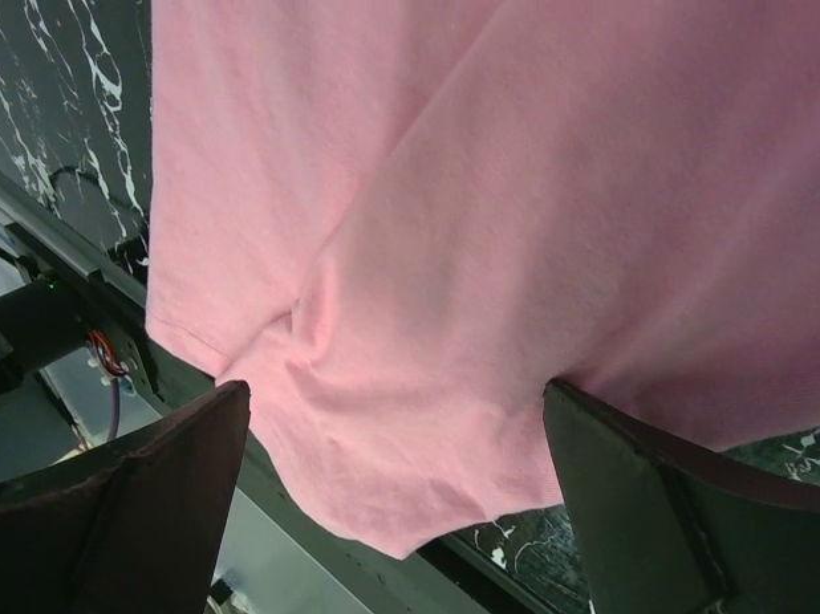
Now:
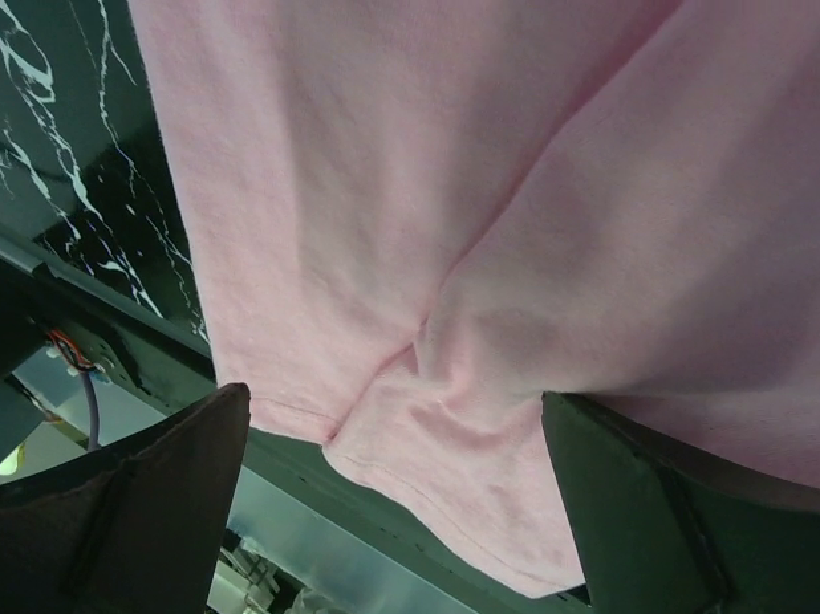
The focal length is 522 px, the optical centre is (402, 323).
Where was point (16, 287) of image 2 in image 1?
[72, 287]
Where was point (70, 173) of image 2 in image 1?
[125, 172]
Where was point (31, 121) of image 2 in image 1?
[103, 128]
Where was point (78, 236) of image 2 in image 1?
[125, 234]
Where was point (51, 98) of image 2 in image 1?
[118, 107]
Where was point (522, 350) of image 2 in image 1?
[430, 301]
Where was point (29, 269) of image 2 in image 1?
[86, 273]
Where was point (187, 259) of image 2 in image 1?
hidden
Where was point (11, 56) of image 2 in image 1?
[97, 74]
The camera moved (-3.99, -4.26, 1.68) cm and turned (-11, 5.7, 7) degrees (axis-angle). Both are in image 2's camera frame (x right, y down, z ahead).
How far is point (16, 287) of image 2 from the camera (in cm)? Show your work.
In image 1: (72, 287)
Lens distortion: small
With the camera's turn undone = (72, 287) rotated by (11, -5.7, -7) degrees = (-25, 226)
Shift in y = 226 - 287 = -61 px
Pixels from centre = 226 - 323 = -97 px
Depth = (focal length * move down - pixels from centre * move ahead) / shift = (522 * (-4.26) - (-97) * 1.68) / (-61) = (-2223.72 - (-162.96)) / (-61) = -2060.76 / (-61) = 33.8 cm
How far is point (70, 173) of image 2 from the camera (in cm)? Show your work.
In image 1: (125, 172)
Lens distortion: small
With the camera's turn undone = (125, 172) rotated by (11, -5.7, -7) degrees = (4, 86)
Shift in y = 86 - 173 = -87 px
Pixels from centre = 86 - 323 = -237 px
Depth = (focal length * move down - pixels from centre * move ahead) / shift = (522 * (-4.26) - (-237) * 1.68) / (-87) = (-2223.72 - (-398.16)) / (-87) = -1825.56 / (-87) = 21.0 cm
